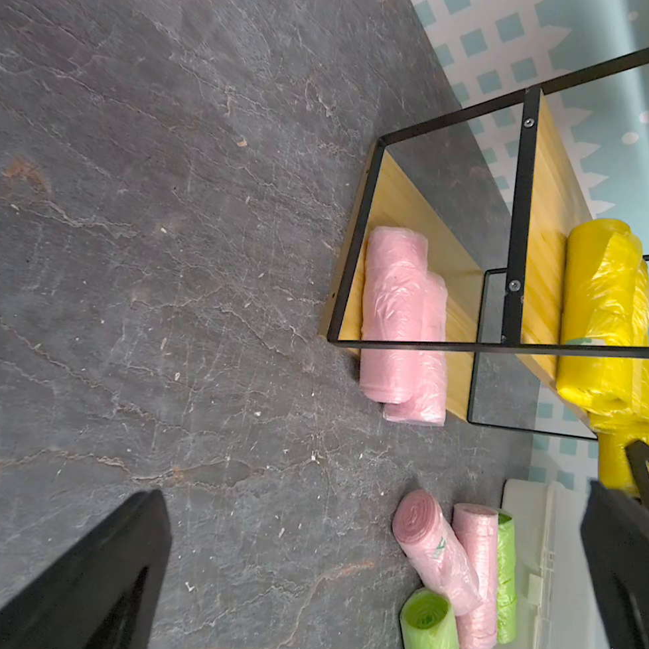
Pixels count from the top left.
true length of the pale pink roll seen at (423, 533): 14 centimetres.
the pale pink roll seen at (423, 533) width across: 5 centimetres.
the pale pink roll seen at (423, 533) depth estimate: 43 centimetres.
